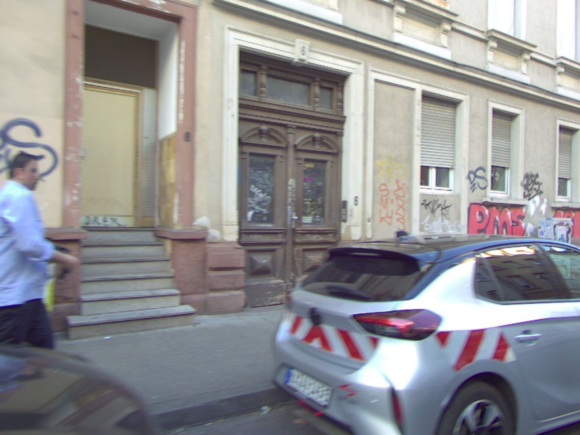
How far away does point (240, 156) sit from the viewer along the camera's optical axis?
21.1 ft

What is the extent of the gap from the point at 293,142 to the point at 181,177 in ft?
6.58

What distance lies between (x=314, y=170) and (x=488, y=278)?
546 cm

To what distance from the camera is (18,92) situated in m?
4.66

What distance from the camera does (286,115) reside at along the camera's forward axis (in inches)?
268

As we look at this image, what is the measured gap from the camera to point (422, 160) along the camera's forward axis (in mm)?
8581

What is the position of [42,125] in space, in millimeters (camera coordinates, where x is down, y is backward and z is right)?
(-1002, -4819, -2806)

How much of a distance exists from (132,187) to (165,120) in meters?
1.10

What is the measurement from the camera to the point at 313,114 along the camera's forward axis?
717 cm

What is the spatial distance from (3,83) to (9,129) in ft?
1.55

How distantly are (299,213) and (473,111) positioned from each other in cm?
463

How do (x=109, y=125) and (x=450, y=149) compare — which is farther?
(x=450, y=149)

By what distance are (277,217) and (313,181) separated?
158 centimetres

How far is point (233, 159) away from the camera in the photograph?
6222 mm

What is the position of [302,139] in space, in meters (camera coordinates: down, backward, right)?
(-1.19, -6.98, 0.19)

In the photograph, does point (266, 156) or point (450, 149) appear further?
point (450, 149)

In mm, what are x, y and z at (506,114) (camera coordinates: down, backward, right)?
(-2248, -10103, 4884)

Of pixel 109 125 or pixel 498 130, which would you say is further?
pixel 498 130

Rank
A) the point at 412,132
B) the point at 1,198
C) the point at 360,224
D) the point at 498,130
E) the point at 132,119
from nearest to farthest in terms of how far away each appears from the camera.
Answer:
the point at 1,198
the point at 132,119
the point at 360,224
the point at 412,132
the point at 498,130

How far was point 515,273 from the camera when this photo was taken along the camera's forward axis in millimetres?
3401

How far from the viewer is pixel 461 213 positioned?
8.94m

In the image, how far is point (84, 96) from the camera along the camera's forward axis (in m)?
5.96

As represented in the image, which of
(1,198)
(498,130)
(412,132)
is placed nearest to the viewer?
(1,198)
